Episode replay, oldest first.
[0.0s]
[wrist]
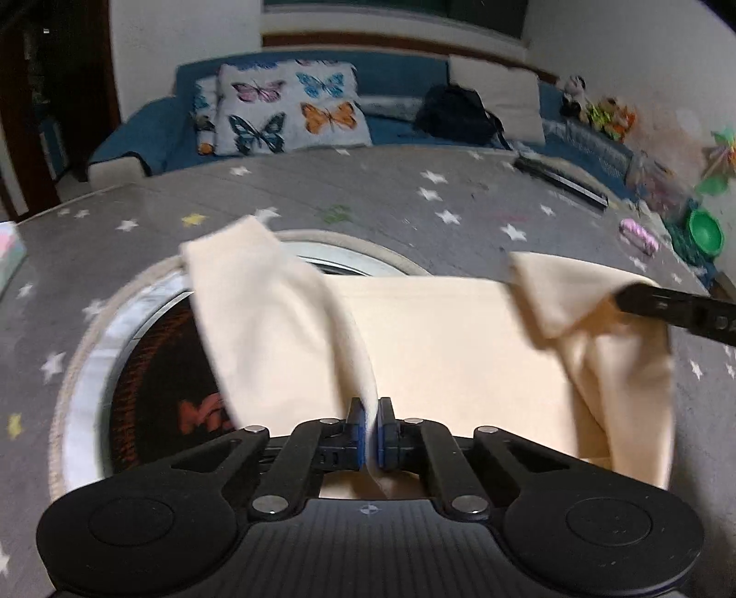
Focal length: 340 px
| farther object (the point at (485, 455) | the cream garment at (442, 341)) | cream garment at (442, 341) |
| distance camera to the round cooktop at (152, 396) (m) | 0.180 |
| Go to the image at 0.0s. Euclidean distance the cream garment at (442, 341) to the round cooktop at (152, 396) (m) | 0.189 |
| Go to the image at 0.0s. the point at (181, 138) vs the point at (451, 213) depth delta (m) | 0.789 |
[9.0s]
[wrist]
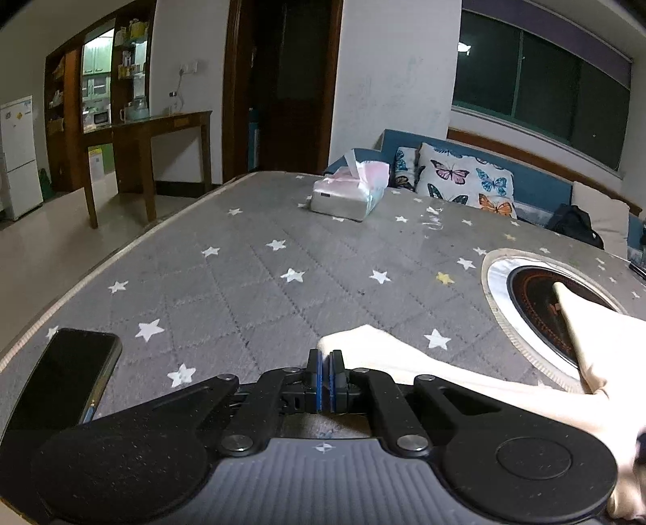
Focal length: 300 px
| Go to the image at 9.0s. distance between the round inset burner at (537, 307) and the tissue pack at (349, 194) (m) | 0.293 |
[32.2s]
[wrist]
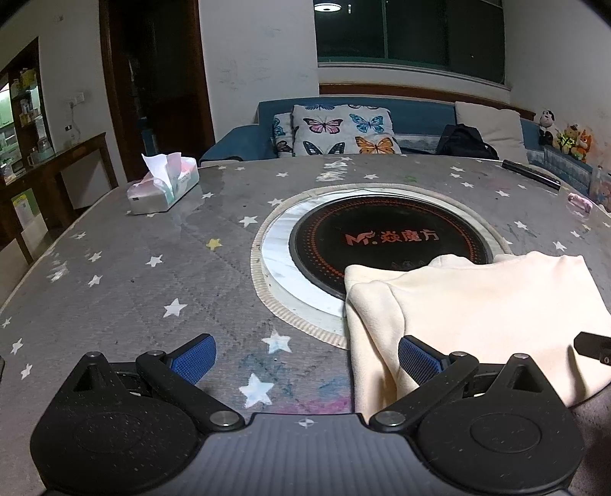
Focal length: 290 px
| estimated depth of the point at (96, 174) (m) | 1.900 |
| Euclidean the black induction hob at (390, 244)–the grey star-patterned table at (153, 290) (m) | 0.260 |
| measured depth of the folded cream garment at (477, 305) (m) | 0.196 |
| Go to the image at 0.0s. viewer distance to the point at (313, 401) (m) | 0.173 |
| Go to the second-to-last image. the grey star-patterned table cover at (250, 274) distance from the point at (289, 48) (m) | 2.526 |
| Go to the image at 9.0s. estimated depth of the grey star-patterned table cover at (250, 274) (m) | 0.294 |
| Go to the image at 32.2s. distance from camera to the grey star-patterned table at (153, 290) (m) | 0.263 |
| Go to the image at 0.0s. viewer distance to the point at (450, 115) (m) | 1.343 |
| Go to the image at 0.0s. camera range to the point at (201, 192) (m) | 0.327 |
